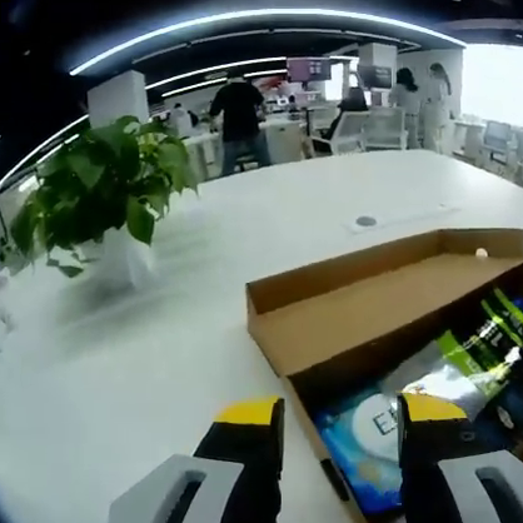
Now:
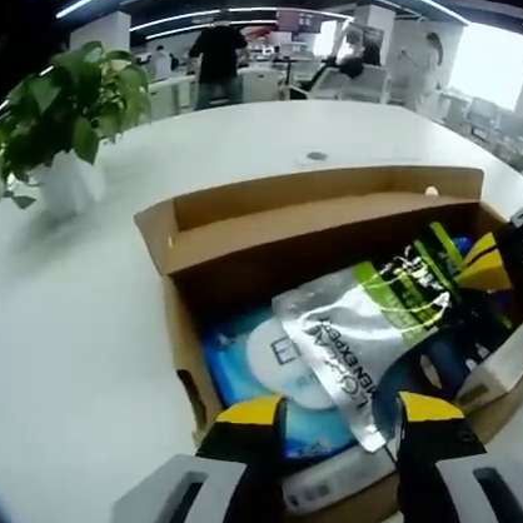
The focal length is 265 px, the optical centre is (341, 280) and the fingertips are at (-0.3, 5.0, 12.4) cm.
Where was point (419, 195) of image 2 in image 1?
[472, 258]
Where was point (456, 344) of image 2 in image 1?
out of view
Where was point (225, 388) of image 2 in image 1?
[340, 459]
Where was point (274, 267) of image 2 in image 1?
[375, 355]
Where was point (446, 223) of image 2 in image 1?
[503, 287]
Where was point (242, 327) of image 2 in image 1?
[346, 406]
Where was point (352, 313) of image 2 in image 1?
[440, 380]
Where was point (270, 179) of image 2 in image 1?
[337, 260]
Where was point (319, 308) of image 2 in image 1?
[415, 381]
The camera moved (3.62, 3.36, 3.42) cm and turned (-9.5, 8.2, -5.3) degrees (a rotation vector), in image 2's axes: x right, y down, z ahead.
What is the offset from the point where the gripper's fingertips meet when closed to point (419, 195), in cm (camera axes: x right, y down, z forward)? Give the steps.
In image 1: (472, 258)
Lens distortion: too large to triangulate
Estimated depth ≈ 30.4 cm
Right of the camera ≈ 9.6 cm
Down from the camera ≈ -10.4 cm
From the fingertips = (right, down, depth) - fingertips = (9.6, -10.4, 30.4) - (-0.3, 5.0, 12.4) = (9.9, -15.4, 18.0) cm
Between the fingers? no
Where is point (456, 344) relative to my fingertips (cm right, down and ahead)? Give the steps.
In image 1: out of view, so can't triangulate
Estimated depth ≈ 17.2 cm
Right of the camera ≈ 8.1 cm
Down from the camera ≈ 4.6 cm
From the fingertips = (right, down, depth) - fingertips = (8.1, 4.6, 17.2) - (-0.3, 5.0, 12.4) = (8.4, -0.4, 4.8) cm
Between the fingers? no
